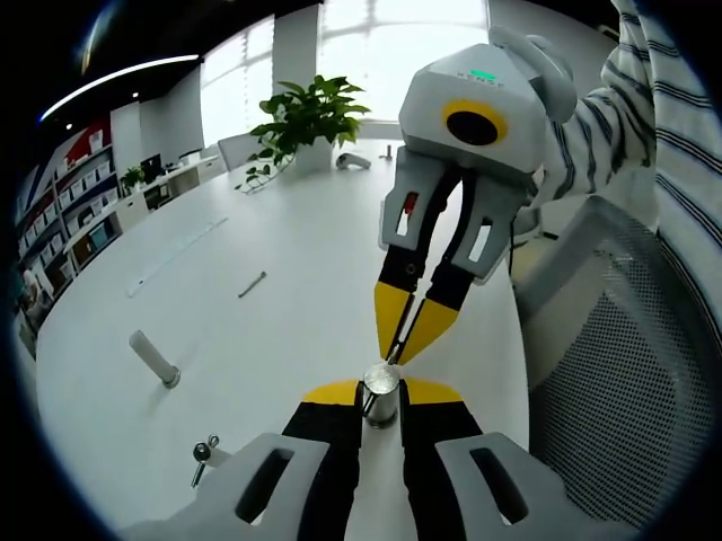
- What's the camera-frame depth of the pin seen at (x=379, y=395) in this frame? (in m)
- 0.113 m
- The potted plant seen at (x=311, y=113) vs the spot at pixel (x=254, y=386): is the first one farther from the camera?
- Yes
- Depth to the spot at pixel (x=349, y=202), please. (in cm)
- 50.1 cm
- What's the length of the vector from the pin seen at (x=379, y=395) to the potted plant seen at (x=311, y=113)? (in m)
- 0.786 m
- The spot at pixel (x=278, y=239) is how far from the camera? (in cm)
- 37.2 cm
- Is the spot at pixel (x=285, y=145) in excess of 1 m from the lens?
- No
